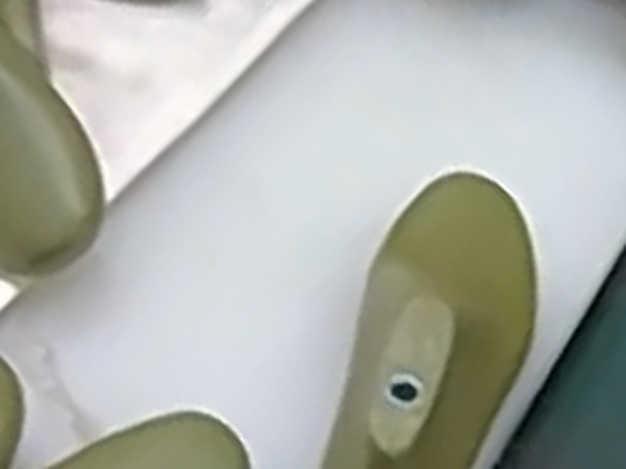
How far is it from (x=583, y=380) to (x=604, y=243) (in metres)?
0.072

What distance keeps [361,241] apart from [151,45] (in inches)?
8.23

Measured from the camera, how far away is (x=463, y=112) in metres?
0.858

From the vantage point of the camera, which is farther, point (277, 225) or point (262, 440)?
point (277, 225)

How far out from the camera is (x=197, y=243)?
760 mm

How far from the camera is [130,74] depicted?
872 millimetres

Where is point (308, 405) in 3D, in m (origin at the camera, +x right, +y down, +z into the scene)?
(-0.002, 0.077, 0.705)

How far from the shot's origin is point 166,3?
938 mm

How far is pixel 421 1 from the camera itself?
95.1 cm

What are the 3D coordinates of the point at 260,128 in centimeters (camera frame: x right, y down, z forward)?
(-2.9, -5.8, 83.6)

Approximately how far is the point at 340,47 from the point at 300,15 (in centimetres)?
5.0

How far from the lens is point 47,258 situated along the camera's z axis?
708mm

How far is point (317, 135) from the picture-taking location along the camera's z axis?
828 millimetres

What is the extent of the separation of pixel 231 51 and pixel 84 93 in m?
0.102

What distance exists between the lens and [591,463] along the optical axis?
2.498ft

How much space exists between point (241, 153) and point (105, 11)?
0.528 ft

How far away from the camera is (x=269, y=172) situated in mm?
801

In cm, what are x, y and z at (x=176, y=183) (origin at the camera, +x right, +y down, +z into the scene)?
(-7.0, -2.7, 79.3)

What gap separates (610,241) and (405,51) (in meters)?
0.165
